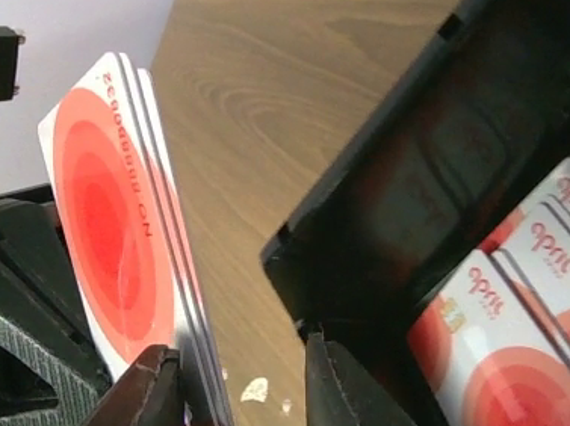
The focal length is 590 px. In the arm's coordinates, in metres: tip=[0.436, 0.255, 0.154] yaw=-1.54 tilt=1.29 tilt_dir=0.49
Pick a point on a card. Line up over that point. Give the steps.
Card: pixel (520, 413)
Where the gripper would land: (245, 376)
Gap right in the picture ≈ -0.040 m, after correcting for the viewing angle (in raw pixels, the point is right of the landing spot)
Gap up in the picture ≈ 0.013 m, after correcting for the viewing angle (in raw pixels, the point is below the landing spot)
Picture right, in the arm's axes = (cos(yaw), sin(yaw)) = (cos(-1.54), sin(-1.54)) = (0.031, -1.000)
Picture up, in the arm's axes = (-sin(yaw), cos(yaw)) = (1.000, 0.031)
Move = gap right × picture right + gap up × picture up = -0.040 × (0.031, -1.000) + 0.013 × (1.000, 0.031) = (0.012, 0.040) m
Target = tip + move = (0.436, 0.255) + (0.012, 0.040) = (0.448, 0.295) m
Length of the move = √(0.012² + 0.040²) = 0.042 m
Lined up to begin with (within 0.02 m)? 0.042 ≥ 0.02, so no
